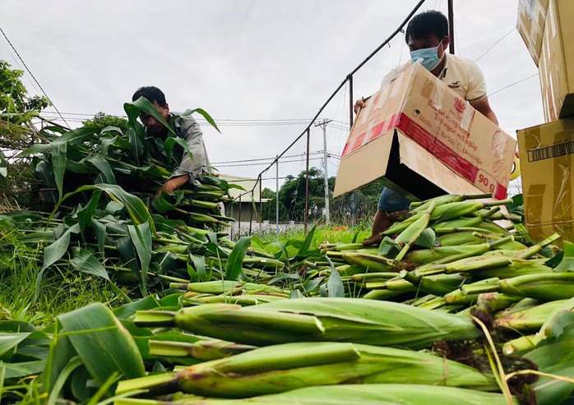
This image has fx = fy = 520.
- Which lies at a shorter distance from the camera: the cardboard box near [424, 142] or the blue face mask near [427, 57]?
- The nearer one is the cardboard box.
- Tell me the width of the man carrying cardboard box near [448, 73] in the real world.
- roughly 0.58 m
